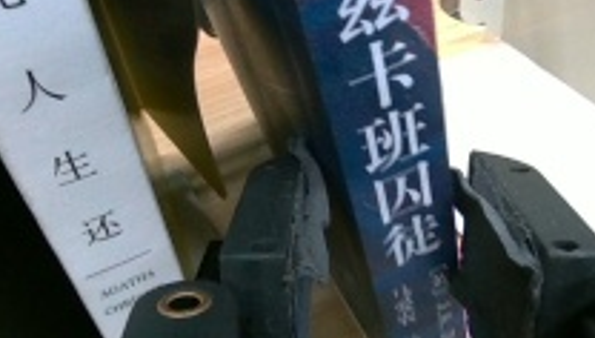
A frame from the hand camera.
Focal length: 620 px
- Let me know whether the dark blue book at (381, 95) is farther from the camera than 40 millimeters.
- yes
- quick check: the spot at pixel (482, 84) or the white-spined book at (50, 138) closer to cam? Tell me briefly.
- Going with the white-spined book at (50, 138).
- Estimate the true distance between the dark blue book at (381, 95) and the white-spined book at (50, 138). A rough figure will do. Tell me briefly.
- roughly 41 millimeters
